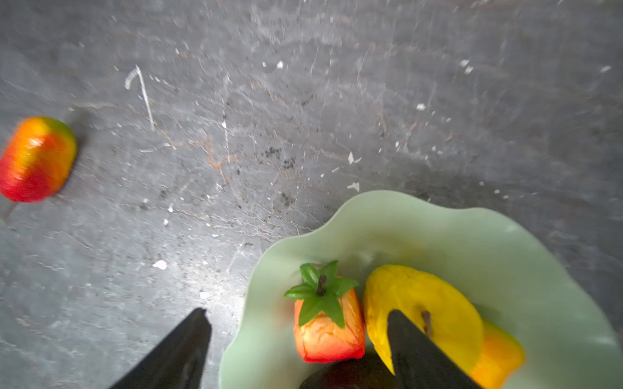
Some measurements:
Estimate how far the mint-green fruit bowl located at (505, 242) sits to the left or right of the gripper tips. Use cm. No need to be exact. Answer in a sentence. For the fingers to line up with the mint-green fruit bowl, the hand should shift 12 centimeters to the right.
how far do the fingers have to go forward to get to the strawberry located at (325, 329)
Use cm. No need to be exact. Answer in a sentence. Counting only the direction the gripper points, the strawberry is ahead of the jaw tips by 2 centimeters.
Advance the TCP 4.1 centimeters along its approach direction: would it remain short of the yellow round fruit located at (421, 295)? No.
Figure out the distance from the fingertips to the orange elongated fruit located at (498, 357). Use cm. No need to be exact. Answer in a sentence. The gap from the gripper tips to the orange elongated fruit located at (498, 357) is around 12 centimeters.
